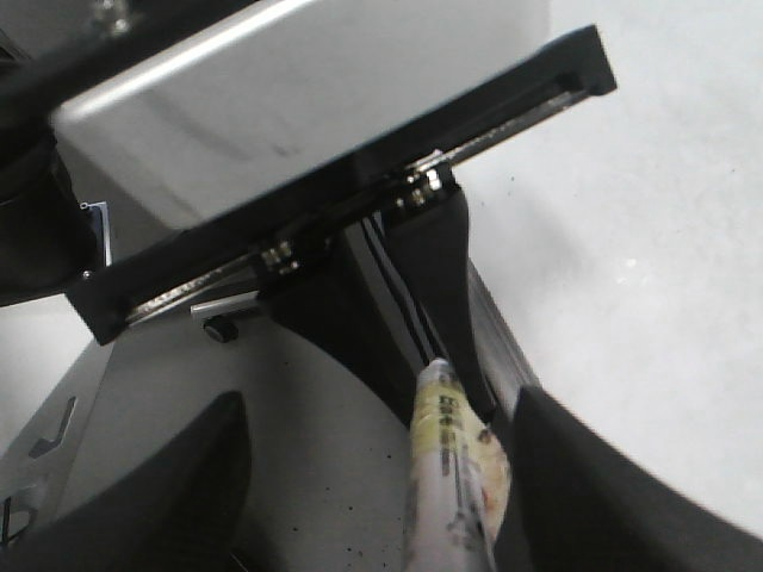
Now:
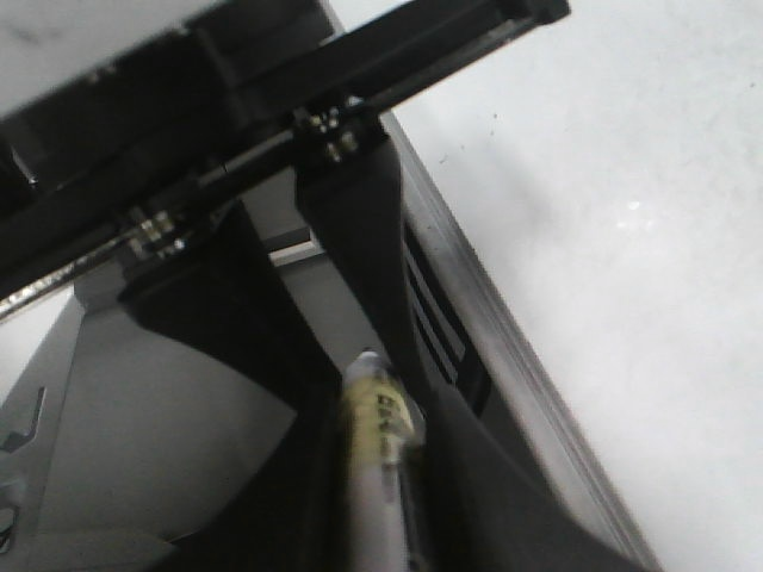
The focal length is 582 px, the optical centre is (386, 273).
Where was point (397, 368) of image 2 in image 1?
moved
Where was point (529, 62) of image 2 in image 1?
[544, 135]
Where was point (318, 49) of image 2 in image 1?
moved
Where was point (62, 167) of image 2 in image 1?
moved
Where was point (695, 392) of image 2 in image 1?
[680, 425]
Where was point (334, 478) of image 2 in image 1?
on the gripper
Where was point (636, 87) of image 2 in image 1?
[635, 164]
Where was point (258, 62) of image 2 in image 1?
moved
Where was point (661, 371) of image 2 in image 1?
[651, 406]
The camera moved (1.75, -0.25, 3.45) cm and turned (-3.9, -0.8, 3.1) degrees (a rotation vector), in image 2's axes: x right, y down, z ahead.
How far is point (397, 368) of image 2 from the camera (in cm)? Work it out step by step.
Same point in image 1: it moved, so can't triangulate
Depth by eye ≈ 14.8 cm
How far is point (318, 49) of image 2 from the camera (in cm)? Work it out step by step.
Same point in image 1: it moved, so can't triangulate
Depth by eye ≈ 10.5 cm
